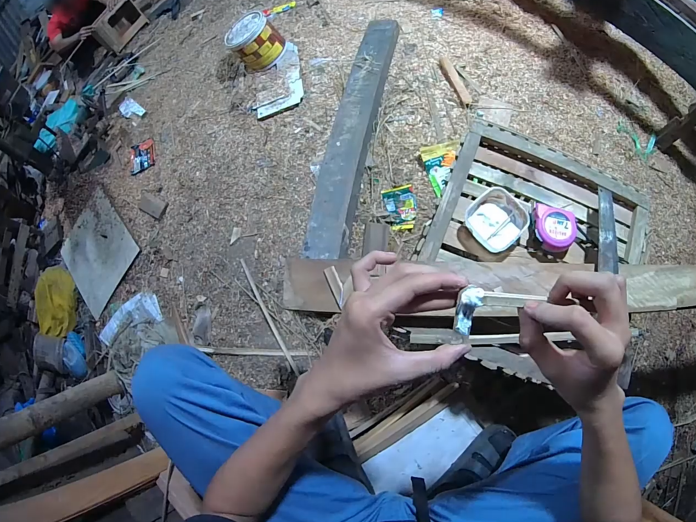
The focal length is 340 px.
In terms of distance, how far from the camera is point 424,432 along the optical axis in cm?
62.4

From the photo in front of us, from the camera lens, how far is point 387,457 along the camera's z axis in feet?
2.023

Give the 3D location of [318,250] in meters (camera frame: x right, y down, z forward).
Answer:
(-0.081, -0.029, 0.915)

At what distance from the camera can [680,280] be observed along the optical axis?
38.9 centimetres

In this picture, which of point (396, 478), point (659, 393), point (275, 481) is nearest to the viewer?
point (275, 481)

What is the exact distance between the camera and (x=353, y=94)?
3.273 ft

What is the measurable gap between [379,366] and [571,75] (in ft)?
4.238

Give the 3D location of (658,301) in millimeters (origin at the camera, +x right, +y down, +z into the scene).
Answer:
(523, 73, 393)

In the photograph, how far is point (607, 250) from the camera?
43.1 centimetres

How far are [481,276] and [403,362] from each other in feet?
0.941

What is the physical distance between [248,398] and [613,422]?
40.4 cm

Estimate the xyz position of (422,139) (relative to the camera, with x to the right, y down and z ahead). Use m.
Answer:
(0.221, -0.384, 0.997)

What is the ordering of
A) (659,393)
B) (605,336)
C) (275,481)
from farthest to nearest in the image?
(659,393) > (275,481) > (605,336)

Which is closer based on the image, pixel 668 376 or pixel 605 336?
pixel 605 336

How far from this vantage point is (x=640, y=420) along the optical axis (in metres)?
0.254

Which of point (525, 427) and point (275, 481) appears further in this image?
point (525, 427)

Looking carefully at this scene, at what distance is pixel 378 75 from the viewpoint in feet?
3.242

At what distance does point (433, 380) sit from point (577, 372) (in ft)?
2.138

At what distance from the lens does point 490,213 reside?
54.6cm

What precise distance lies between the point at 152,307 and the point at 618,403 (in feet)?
3.972

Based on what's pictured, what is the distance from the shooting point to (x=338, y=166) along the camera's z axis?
0.945 m

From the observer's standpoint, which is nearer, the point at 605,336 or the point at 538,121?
the point at 605,336

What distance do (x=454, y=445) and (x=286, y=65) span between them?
1.327 metres
